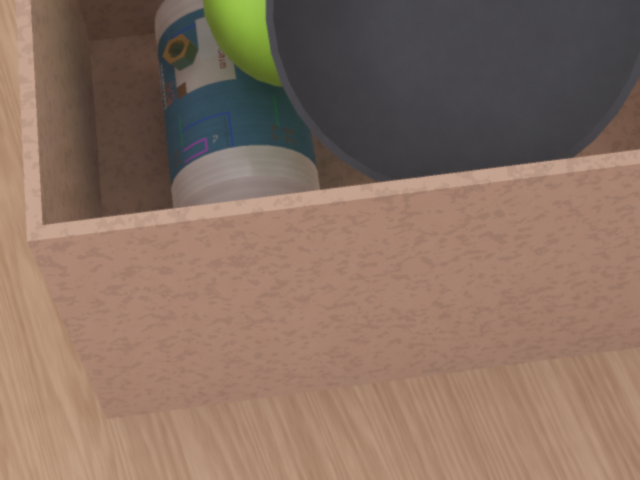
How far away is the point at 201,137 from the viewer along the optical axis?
1.900ft

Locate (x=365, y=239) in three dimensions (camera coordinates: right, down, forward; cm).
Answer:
(1.6, 0.0, 47.0)

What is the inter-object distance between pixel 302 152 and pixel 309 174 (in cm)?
1.0

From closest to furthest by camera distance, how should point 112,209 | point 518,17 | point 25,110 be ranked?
1. point 25,110
2. point 518,17
3. point 112,209

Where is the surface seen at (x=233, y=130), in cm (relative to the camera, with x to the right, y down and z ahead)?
(-3.6, -4.6, 57.6)

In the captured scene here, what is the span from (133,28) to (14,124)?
74mm

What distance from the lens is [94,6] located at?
651mm

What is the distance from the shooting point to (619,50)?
19.42 inches

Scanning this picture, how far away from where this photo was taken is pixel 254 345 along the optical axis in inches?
21.26

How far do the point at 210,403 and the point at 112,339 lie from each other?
0.09 m

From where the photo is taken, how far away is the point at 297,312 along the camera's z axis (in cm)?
51.7

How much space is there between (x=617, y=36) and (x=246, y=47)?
145mm

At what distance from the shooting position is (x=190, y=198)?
1.883 feet

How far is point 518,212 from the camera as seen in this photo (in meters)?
0.47

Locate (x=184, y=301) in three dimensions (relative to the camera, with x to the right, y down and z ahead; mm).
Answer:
(-49, 22, 495)

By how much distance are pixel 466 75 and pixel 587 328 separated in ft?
0.41

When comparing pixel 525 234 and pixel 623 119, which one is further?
pixel 623 119

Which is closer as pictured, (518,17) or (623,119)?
(518,17)

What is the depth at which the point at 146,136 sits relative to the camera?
0.65 meters

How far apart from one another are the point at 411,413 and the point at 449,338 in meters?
0.05

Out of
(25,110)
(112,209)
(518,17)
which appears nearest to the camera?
(25,110)

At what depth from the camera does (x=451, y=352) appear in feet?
1.89

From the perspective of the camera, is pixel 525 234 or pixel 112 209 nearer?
pixel 525 234
